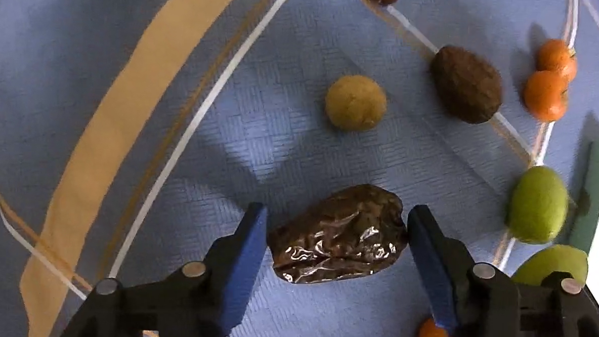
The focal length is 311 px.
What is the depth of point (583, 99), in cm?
21.6
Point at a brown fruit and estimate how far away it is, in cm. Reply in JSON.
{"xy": [467, 85], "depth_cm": 14.5}
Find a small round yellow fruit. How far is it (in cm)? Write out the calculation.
Location: (355, 104)
Opposite edges: (324, 103), (387, 103)
Size in the image = 387 - 324 = 63 px
Real size ≈ 2.7 cm
Depth = focal length × real size / size in the image = 311 × 2.7 / 63 = 13.3 cm
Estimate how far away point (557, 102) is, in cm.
16.5
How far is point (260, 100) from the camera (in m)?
0.133
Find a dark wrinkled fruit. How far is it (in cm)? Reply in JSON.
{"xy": [337, 244], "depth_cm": 10.7}
